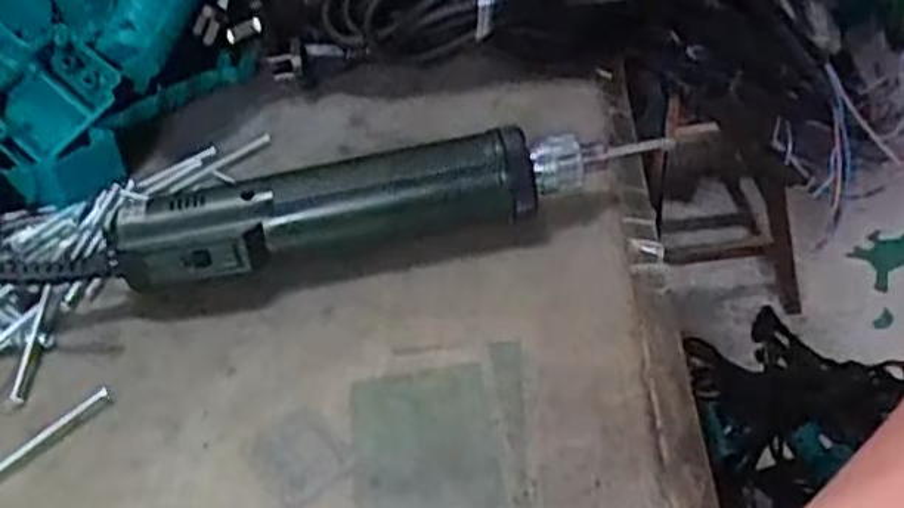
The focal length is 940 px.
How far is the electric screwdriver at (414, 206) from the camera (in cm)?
41.3
